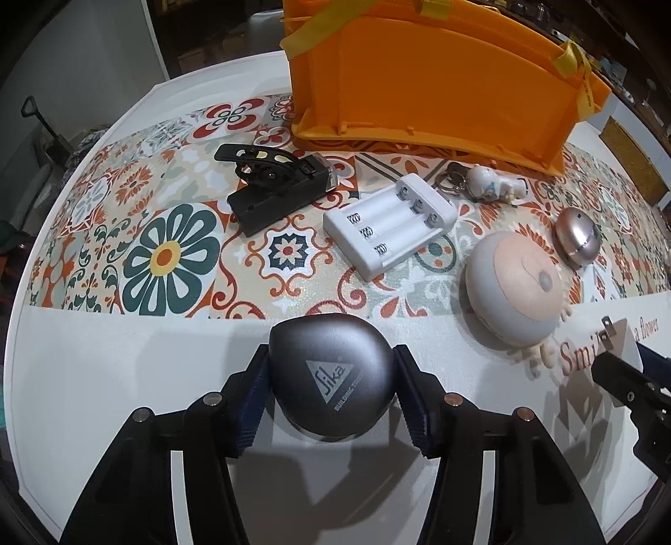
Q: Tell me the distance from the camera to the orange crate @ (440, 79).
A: 132 mm
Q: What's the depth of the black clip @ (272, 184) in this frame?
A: 142 mm
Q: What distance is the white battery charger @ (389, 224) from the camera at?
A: 153 mm
